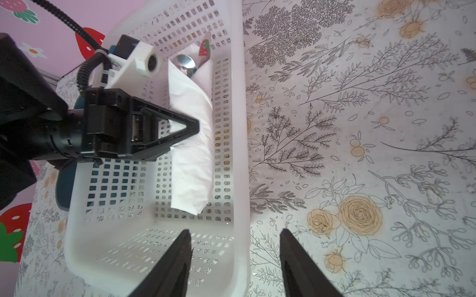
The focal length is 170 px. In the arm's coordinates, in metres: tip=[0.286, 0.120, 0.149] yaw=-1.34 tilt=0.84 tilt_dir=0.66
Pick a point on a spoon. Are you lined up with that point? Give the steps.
Spoon: pixel (184, 64)
Where the gripper would land if lowered vertically: (279, 214)
Gap right in the image: about -0.091 m
Gap up in the image: about 0.177 m
Image right, in the arm's axes = (cos(yaw), sin(yaw)) = (cos(-1.34), sin(-1.34)) = (0.229, -0.973)
Image up, in the arm's axes = (-sin(yaw), cos(yaw)) = (0.973, 0.229)
Move = gap right * image right + gap up * image up = -0.091 * (0.229, -0.973) + 0.177 * (0.973, 0.229) = (0.151, 0.129) m
New position = tip + move = (0.286, 0.120) + (0.151, 0.129) = (0.437, 0.249) m
Length of the move = sqrt(0.151^2 + 0.129^2) = 0.199 m
Lined up (within 0.02 m)? 0.199 >= 0.02, so no
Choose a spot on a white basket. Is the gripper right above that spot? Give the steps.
White basket: pixel (238, 115)
Where the gripper would land if lowered vertically: (279, 214)
Gap right in the image: about -0.011 m
Gap up in the image: about 0.088 m
Image right, in the arm's axes = (cos(yaw), sin(yaw)) = (cos(-1.34), sin(-1.34)) = (0.229, -0.973)
Image up, in the arm's axes = (-sin(yaw), cos(yaw)) = (0.973, 0.229)
Move = gap right * image right + gap up * image up = -0.011 * (0.229, -0.973) + 0.088 * (0.973, 0.229) = (0.083, 0.031) m
New position = tip + move = (0.286, 0.120) + (0.083, 0.031) = (0.369, 0.151) m
Length of the move = sqrt(0.083^2 + 0.031^2) = 0.089 m
Lined up (within 0.02 m)? 0.089 >= 0.02, so no
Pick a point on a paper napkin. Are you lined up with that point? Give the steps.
Paper napkin: pixel (191, 164)
Where the gripper would land if lowered vertically: (279, 214)
Gap right in the image: about -0.083 m
Gap up in the image: about 0.055 m
Image right, in the arm's axes = (cos(yaw), sin(yaw)) = (cos(-1.34), sin(-1.34)) = (0.229, -0.973)
Image up, in the arm's axes = (-sin(yaw), cos(yaw)) = (0.973, 0.229)
Move = gap right * image right + gap up * image up = -0.083 * (0.229, -0.973) + 0.055 * (0.973, 0.229) = (0.035, 0.093) m
New position = tip + move = (0.286, 0.120) + (0.035, 0.093) = (0.321, 0.213) m
Length of the move = sqrt(0.035^2 + 0.093^2) = 0.099 m
Lined up (within 0.02 m)? 0.099 >= 0.02, so no
